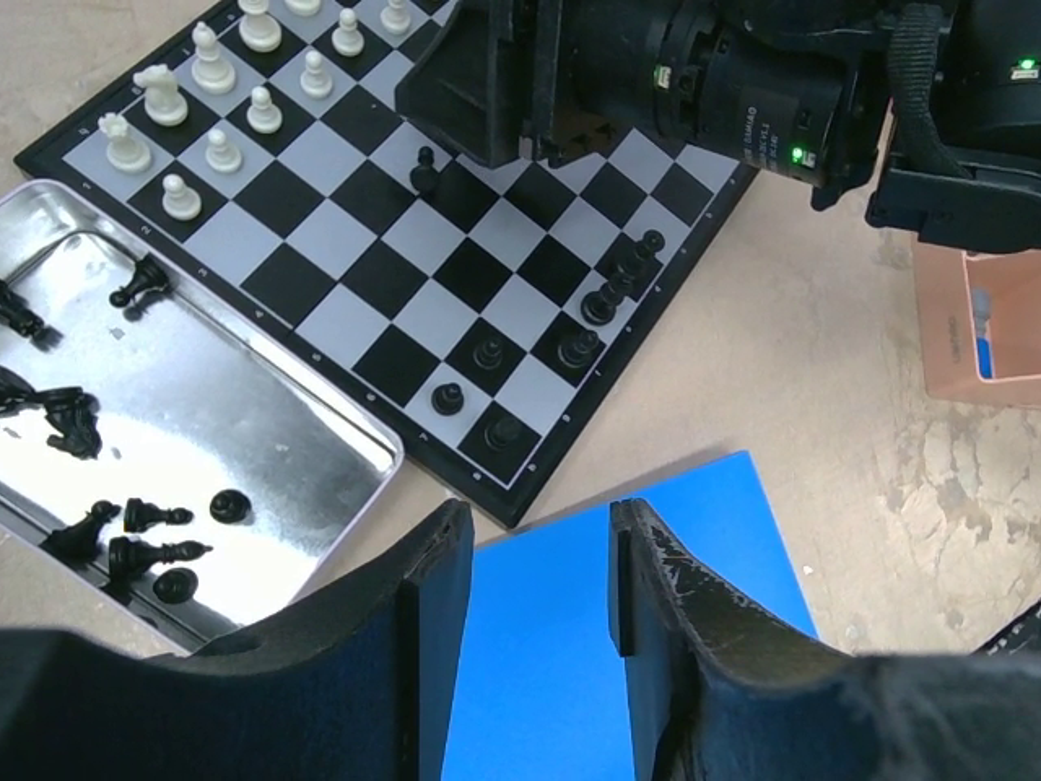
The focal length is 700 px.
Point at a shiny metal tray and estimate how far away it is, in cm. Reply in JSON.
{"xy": [218, 415], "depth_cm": 32.4}
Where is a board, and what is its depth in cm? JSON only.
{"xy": [381, 277], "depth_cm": 35.0}
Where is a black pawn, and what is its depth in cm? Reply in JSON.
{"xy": [147, 280], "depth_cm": 31.8}
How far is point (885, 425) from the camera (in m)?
0.447
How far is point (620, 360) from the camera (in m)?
0.381
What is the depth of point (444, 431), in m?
0.342
